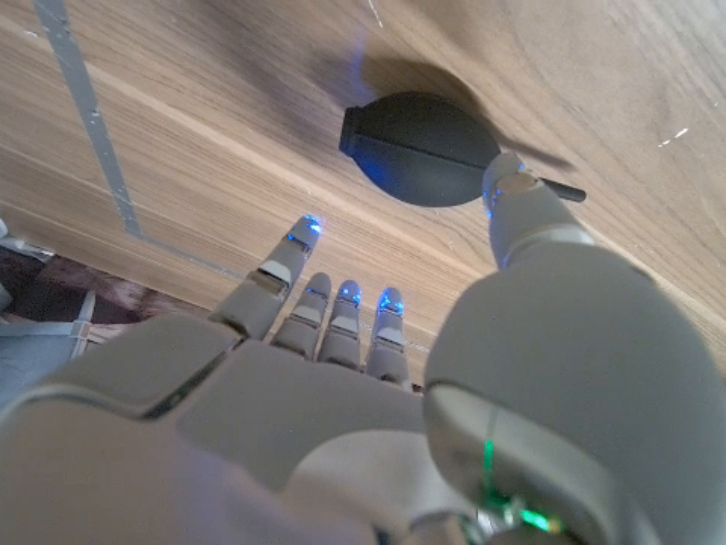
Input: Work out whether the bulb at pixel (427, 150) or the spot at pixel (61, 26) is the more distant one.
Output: The spot at pixel (61, 26)
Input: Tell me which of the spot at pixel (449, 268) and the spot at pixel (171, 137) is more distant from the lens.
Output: The spot at pixel (449, 268)
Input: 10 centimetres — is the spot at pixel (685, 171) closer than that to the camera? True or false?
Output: False
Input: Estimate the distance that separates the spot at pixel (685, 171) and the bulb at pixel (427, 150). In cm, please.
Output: 14.5 centimetres
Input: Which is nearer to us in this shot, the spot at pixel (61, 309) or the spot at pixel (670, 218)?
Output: The spot at pixel (670, 218)
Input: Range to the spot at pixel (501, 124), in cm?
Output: 18.5 centimetres
